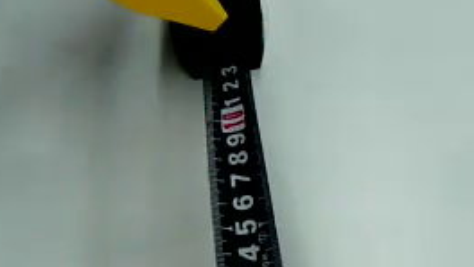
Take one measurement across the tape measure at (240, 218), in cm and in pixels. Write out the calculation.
True span ≈ 2.0 cm
Edge pixels: (214, 223), (271, 214)
Apparent span = √((271 − 214)² + (223 − 214)²) = 58 px
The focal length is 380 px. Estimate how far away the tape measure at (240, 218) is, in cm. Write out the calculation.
Distance = focal length × true span ÷ apparent span = 380 × 2.0 ÷ 58 = 13.1 cm
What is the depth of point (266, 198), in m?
0.135
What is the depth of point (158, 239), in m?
0.153
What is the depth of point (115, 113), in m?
0.190
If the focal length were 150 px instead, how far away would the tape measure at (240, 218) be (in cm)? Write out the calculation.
Distance = focal length × true span ÷ apparent span = 150 × 2.0 ÷ 58 = 5.2 cm
